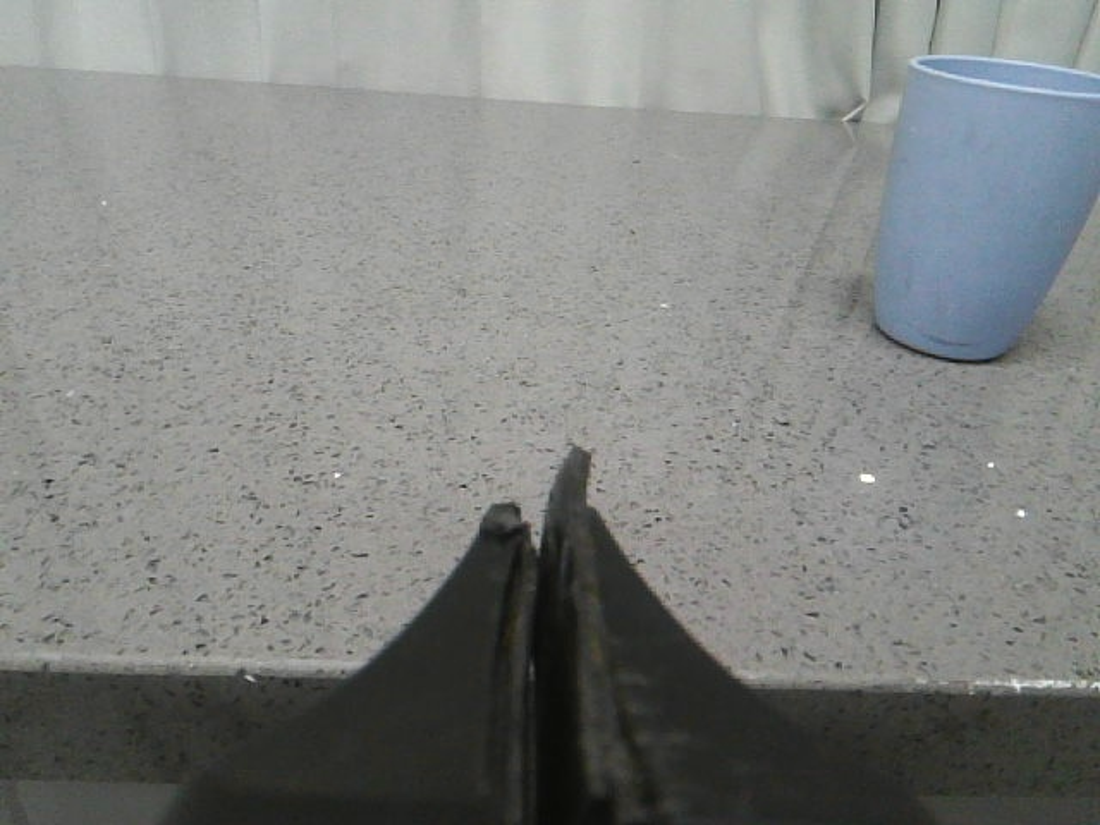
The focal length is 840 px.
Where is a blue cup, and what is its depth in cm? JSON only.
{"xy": [983, 205], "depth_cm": 30.3}
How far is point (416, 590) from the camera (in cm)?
20.7
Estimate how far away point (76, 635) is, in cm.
18.9
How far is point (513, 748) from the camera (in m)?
0.071
